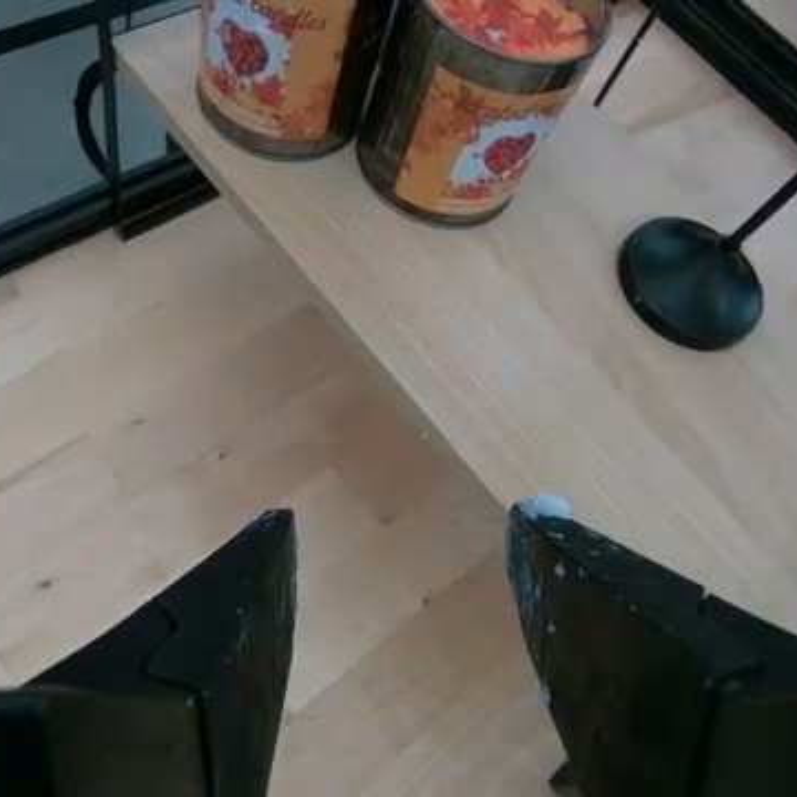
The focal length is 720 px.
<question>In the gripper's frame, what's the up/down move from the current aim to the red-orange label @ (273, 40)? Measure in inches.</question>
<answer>3.6 inches up.</answer>
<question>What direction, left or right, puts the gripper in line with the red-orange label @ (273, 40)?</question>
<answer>Left.</answer>
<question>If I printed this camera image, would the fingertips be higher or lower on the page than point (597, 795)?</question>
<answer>Higher.</answer>
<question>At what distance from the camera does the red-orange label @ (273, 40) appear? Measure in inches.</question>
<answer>About 10.3 inches.</answer>
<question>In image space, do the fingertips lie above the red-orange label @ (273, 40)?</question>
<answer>No.</answer>
